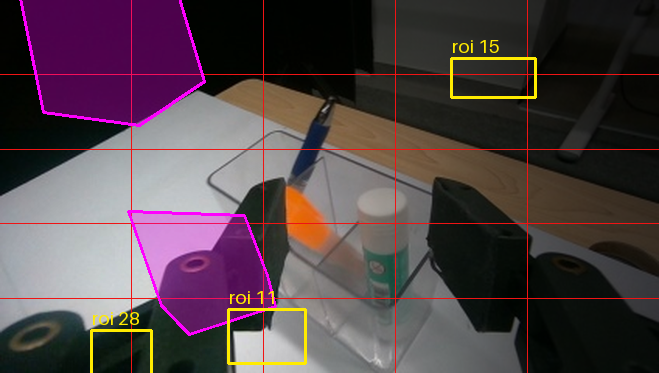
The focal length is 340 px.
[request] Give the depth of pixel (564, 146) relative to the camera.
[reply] 46.9 inches
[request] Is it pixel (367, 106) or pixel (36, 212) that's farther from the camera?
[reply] pixel (367, 106)
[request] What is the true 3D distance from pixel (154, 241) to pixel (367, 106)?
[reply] 57.7 inches
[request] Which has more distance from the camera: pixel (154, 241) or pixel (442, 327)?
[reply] pixel (154, 241)
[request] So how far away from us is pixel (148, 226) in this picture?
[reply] 12.7 inches
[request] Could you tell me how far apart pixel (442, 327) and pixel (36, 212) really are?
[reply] 16.3 inches
